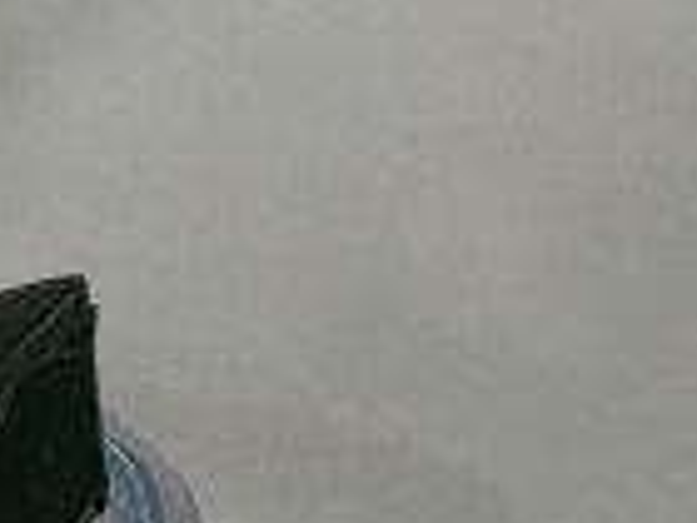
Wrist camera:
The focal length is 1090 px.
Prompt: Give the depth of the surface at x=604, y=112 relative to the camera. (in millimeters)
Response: 221 millimeters

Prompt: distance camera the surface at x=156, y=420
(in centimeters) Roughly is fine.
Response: 21 centimeters

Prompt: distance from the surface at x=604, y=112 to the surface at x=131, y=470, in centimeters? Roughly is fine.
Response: 13 centimeters

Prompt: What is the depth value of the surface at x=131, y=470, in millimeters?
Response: 144 millimeters

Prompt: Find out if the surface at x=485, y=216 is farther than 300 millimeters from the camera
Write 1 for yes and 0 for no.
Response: 0

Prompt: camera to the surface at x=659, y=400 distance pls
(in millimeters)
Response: 183 millimeters

